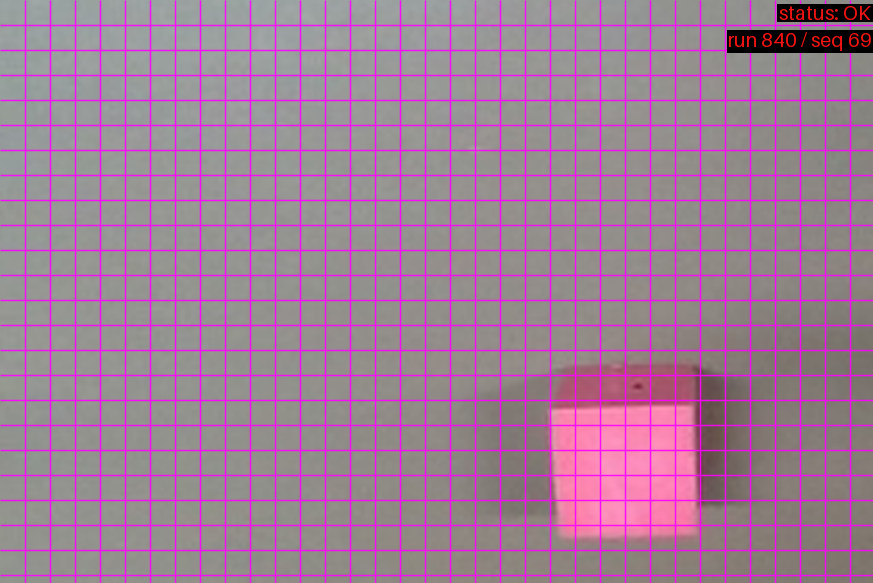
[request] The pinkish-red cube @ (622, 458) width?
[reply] 6.3 cm
